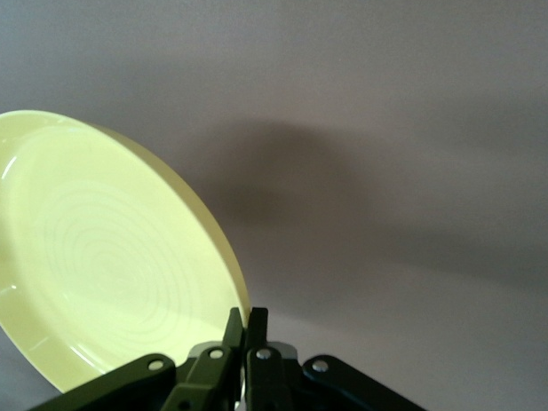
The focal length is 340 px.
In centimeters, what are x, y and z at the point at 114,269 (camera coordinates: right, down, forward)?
(-8.8, 3.5, 18.7)

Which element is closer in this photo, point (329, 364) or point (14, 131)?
point (329, 364)

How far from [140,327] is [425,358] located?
0.865 feet

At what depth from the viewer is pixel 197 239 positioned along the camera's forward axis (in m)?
0.155

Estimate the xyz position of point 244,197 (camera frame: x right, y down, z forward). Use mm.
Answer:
(-26, -7, 308)

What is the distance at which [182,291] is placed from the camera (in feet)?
0.575

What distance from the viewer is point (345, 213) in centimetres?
28.5

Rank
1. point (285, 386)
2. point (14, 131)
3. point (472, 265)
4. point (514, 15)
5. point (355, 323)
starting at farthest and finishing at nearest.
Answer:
point (355, 323) > point (472, 265) > point (514, 15) > point (14, 131) > point (285, 386)

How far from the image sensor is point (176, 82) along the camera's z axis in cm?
28.4

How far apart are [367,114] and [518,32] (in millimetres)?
97

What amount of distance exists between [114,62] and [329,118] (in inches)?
7.56

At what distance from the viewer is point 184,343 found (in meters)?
0.190

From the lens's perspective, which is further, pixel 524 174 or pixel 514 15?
pixel 524 174

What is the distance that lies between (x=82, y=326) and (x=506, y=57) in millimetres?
317

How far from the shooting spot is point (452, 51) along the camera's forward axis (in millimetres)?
216

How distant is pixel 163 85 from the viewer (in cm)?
28.9

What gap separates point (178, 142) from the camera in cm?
30.7

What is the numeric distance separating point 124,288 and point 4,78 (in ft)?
0.965

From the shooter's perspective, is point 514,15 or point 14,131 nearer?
point 14,131

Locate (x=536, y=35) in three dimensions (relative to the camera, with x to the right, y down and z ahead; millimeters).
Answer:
(155, -100, 201)

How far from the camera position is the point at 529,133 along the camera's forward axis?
0.222m

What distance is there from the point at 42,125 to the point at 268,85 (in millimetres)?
157

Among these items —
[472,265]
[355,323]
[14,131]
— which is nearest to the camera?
[14,131]
